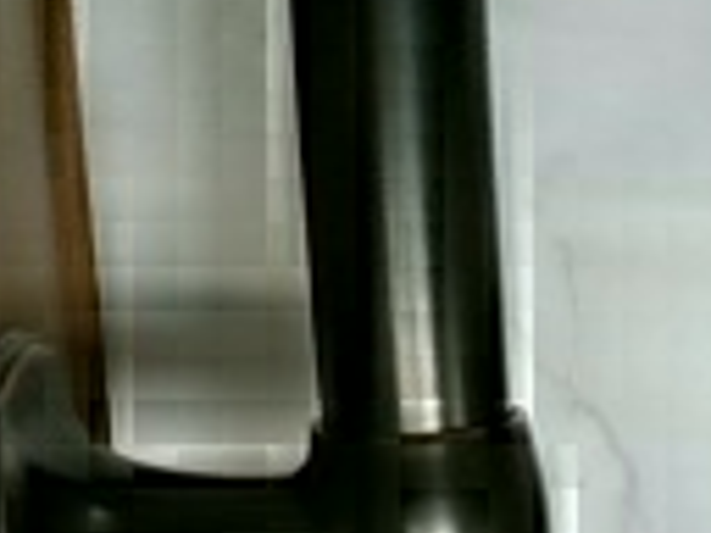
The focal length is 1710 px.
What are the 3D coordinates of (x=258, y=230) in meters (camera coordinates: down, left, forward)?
(-0.006, 0.015, 0.270)

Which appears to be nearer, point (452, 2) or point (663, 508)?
point (452, 2)

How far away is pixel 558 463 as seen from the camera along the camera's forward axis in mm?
276

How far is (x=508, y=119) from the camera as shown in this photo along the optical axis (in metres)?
0.269

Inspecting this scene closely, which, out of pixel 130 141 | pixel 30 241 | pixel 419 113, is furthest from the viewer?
pixel 130 141

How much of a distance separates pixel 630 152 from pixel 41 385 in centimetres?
11.3

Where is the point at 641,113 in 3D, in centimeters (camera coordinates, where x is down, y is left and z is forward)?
(-2.3, -4.3, 26.9)

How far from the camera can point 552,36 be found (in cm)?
26.7

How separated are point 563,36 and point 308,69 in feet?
0.286

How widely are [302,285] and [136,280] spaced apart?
0.087 feet

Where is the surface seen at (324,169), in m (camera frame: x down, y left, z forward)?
(-0.011, 0.003, 0.189)

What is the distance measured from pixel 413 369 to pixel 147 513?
1.32 inches

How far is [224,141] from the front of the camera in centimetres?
26.8

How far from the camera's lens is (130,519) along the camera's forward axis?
188 mm

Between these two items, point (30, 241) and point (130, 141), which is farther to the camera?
point (130, 141)

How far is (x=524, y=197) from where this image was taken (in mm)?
270

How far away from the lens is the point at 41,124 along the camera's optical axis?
240 millimetres

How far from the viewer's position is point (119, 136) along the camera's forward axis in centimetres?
26.6

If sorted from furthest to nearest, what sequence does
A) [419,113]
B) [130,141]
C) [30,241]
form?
1. [130,141]
2. [30,241]
3. [419,113]

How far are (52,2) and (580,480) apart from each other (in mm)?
111

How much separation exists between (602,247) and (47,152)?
87 millimetres

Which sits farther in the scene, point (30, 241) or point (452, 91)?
point (30, 241)

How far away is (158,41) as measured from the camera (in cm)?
26.5
